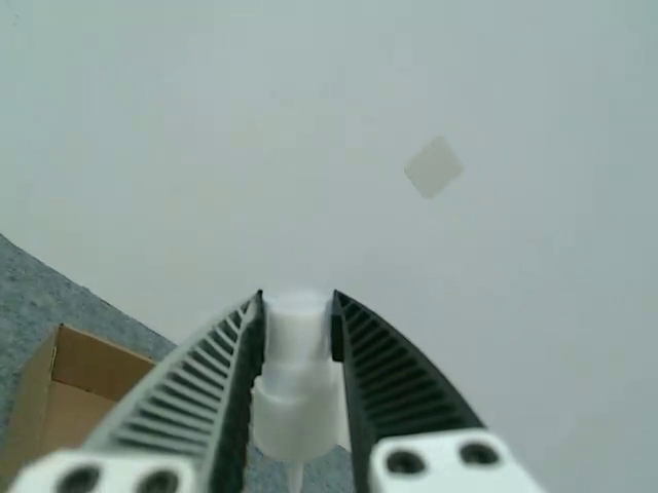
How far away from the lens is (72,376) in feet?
1.259

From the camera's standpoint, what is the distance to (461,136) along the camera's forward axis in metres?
0.530

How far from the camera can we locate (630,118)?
0.553 m

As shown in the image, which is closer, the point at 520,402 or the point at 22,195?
the point at 22,195

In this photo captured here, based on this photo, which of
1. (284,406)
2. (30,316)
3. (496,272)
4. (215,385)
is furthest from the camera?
(496,272)

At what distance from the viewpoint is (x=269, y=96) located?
0.480 m

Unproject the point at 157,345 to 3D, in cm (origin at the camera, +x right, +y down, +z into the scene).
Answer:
(-19.8, 11.1, 54.0)

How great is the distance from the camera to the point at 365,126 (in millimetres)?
509

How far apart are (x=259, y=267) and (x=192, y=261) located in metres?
0.075

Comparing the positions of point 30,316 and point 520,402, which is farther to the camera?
point 520,402

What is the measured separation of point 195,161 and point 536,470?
0.694m

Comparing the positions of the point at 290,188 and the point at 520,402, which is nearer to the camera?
the point at 290,188

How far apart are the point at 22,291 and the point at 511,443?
0.678m

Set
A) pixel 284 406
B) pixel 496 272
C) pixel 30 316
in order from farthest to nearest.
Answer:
pixel 496 272 → pixel 30 316 → pixel 284 406

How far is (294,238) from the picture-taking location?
0.539m

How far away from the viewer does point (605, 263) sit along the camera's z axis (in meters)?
0.616

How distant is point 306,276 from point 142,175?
0.214 m

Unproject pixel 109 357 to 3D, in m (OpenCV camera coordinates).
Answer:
(-0.182, 0.090, 0.389)

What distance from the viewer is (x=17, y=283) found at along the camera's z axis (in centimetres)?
44.0

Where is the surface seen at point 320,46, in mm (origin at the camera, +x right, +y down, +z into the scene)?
(-8, -207, 474)

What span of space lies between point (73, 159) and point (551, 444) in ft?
2.498

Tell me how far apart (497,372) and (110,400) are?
493 mm

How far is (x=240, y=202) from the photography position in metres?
0.513
